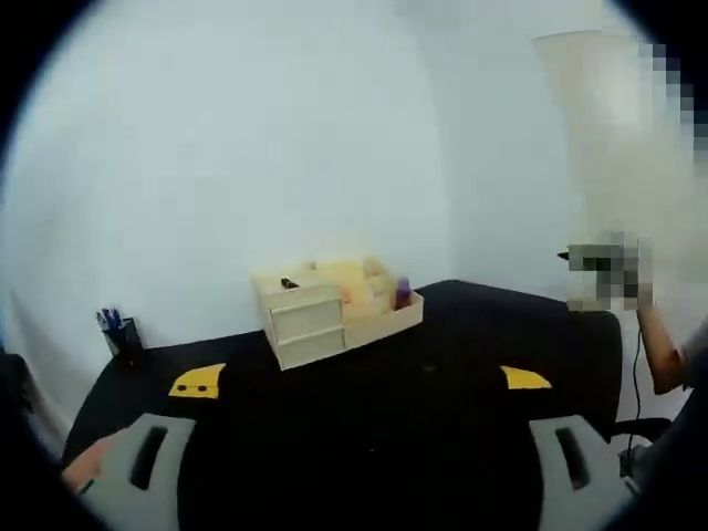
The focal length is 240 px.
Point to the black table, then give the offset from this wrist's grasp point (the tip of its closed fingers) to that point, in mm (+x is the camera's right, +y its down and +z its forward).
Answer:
(443, 354), offset (161, 116, 273)

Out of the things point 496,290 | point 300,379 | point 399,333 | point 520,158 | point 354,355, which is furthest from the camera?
point 496,290

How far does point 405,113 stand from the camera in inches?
27.41

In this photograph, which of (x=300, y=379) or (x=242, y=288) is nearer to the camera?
(x=300, y=379)

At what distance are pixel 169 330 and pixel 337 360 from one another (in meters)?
0.424

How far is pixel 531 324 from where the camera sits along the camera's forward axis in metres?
0.437

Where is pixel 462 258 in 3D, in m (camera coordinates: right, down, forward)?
(0.407, -0.029, 0.852)

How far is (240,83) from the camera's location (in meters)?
0.412

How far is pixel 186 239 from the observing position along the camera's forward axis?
42.6cm

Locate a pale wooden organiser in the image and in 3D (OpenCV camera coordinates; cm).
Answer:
[332, 312], at (-4.7, 8.5, 41.7)

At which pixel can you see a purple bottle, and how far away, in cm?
[403,293], 53.7 cm

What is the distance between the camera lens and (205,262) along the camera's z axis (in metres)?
0.458

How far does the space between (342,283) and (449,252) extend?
54.0 cm

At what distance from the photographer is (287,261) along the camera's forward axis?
566 millimetres

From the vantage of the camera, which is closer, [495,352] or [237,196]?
[495,352]

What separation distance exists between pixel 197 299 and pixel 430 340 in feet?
1.765

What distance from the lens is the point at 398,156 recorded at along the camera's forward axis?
705 mm

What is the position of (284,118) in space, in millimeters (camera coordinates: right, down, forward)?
(-191, -380, 499)

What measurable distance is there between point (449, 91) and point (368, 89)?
36.3 centimetres

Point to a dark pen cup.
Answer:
[120, 332]

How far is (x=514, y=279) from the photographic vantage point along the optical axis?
677mm
